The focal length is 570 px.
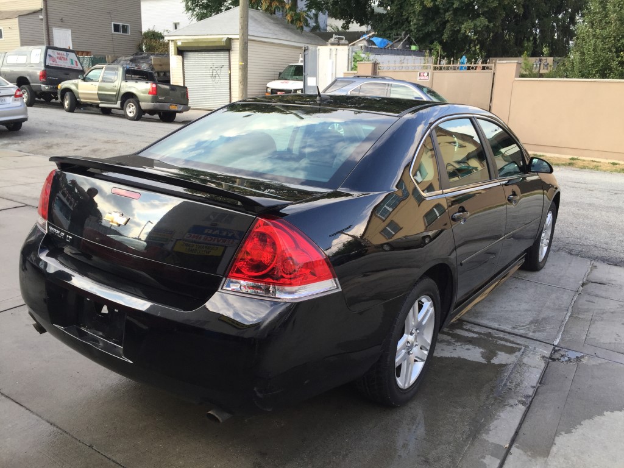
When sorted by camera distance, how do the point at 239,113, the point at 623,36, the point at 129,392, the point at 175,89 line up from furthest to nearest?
the point at 175,89 → the point at 623,36 → the point at 239,113 → the point at 129,392

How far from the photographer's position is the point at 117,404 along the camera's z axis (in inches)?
124

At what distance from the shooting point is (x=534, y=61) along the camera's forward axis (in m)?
27.9

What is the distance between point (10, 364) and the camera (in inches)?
137

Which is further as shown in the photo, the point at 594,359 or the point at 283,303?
the point at 594,359

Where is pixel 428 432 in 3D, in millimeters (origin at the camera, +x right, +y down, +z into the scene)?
(618, 1051, 3018)

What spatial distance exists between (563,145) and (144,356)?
14.7 m

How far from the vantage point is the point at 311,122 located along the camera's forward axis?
11.8ft

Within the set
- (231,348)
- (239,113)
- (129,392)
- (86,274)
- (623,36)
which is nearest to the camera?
(231,348)

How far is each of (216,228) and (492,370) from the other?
2.24 m

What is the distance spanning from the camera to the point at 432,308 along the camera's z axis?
3.32 meters

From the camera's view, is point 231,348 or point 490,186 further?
point 490,186

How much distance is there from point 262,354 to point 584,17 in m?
17.5

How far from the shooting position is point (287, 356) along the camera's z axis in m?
2.37

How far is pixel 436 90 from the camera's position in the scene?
17.9 meters

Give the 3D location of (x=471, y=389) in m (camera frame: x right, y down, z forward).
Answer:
(0.97, 0.95, 3.48)

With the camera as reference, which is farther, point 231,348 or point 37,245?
point 37,245

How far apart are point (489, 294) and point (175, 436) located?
2865mm

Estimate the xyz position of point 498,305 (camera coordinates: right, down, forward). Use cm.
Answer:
(159, 61, 485)

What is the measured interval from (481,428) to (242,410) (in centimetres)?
141

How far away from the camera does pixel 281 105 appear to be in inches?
152

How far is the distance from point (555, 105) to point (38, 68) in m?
17.2

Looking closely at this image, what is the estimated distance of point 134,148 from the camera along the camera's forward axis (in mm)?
12430
